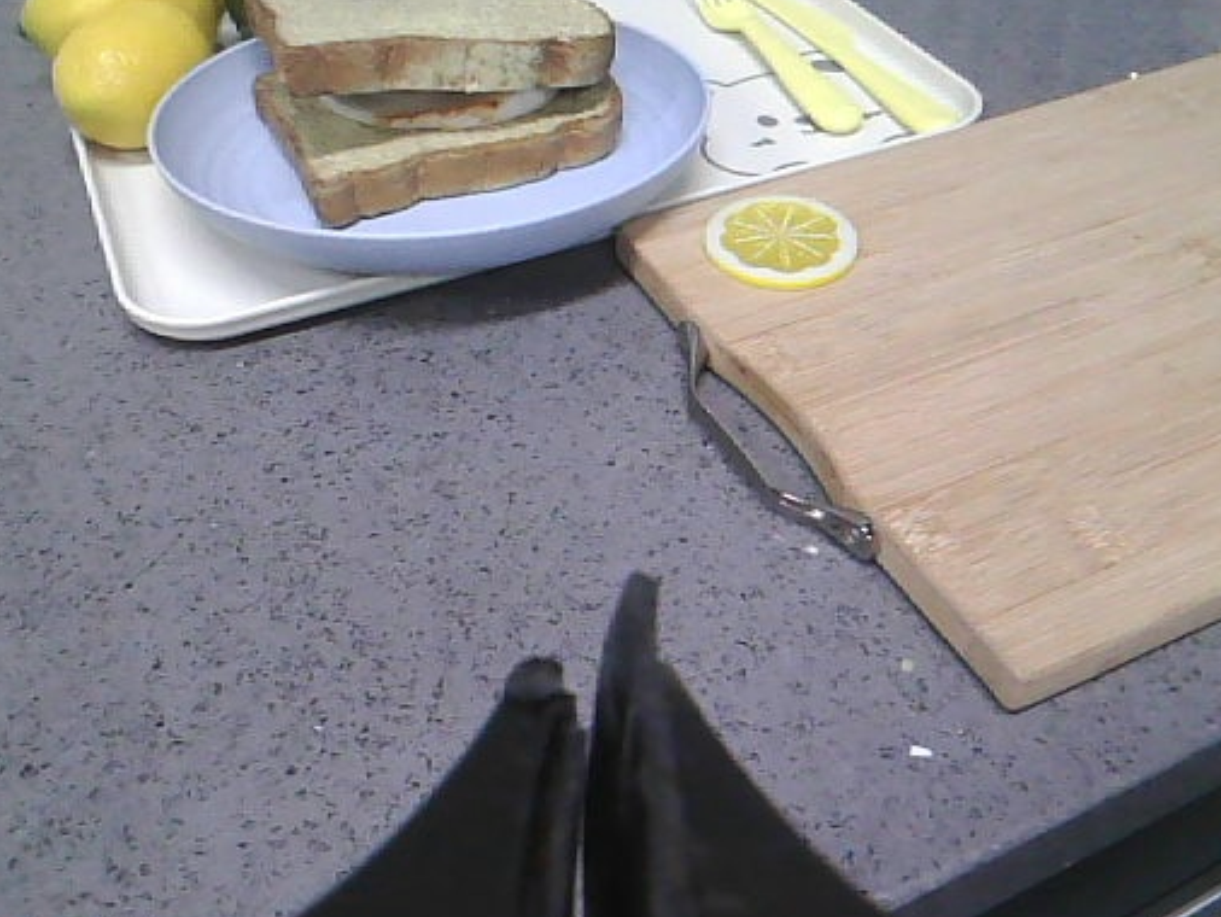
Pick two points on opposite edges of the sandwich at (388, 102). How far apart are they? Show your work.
Real span ≈ 15.2 cm
Endpoints: (257, 107), (621, 94)
Span in pixels = sqrt((621 - 257)^2 + (107 - 94)^2) = 364 px
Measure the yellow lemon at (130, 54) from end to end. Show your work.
Real span ≈ 6.8 cm
Endpoints: (79, 128), (168, 2)
Span in pixels = sqrt((168 - 79)^2 + (128 - 2)^2) = 154 px
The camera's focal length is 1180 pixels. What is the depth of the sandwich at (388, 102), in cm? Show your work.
Distance from the camera = focal length * real span / span in pixels = 1180 * 15.2 / 364 = 49.3 cm
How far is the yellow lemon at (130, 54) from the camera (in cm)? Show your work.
Distance from the camera = focal length * real span / span in pixels = 1180 * 6.8 / 154 = 52.1 cm
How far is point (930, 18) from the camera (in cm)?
62.2
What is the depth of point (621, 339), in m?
0.433
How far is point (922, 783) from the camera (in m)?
0.303
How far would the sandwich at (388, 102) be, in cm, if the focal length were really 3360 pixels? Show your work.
Distance from the camera = focal length * real span / span in pixels = 3360 * 15.2 / 364 = 140.3 cm
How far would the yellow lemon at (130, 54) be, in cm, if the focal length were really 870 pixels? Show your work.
Distance from the camera = focal length * real span / span in pixels = 870 * 6.8 / 154 = 38.4 cm
